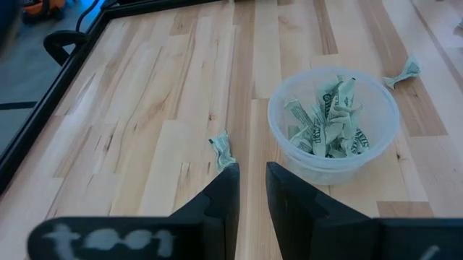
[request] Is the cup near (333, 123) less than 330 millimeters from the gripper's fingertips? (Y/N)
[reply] Y
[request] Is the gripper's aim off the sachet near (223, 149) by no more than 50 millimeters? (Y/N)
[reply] N
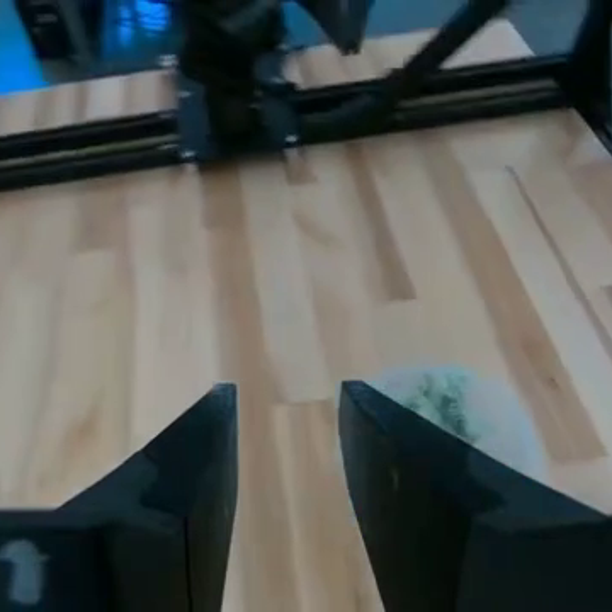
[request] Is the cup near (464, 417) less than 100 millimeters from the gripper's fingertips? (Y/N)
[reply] N
